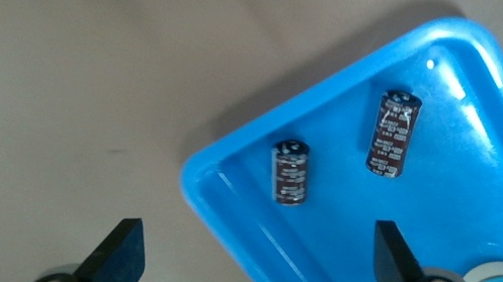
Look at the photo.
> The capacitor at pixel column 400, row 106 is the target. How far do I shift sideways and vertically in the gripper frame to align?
You'd move 0.094 meters right and 0.042 meters up.
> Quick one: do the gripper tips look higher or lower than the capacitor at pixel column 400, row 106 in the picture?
In the picture, the gripper tips appear lower than the capacitor at pixel column 400, row 106.
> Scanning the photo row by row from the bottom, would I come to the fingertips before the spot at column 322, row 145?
Yep.
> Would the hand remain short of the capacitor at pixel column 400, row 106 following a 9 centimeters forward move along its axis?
Yep.
